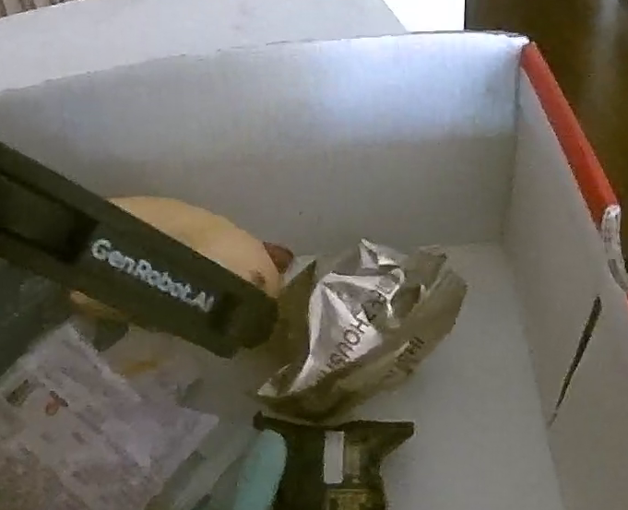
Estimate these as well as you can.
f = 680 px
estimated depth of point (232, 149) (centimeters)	27
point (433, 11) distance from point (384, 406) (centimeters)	119
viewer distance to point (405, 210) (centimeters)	30
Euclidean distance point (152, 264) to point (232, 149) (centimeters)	14
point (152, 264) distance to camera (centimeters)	14
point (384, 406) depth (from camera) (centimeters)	26
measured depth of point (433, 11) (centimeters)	130
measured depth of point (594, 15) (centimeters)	208
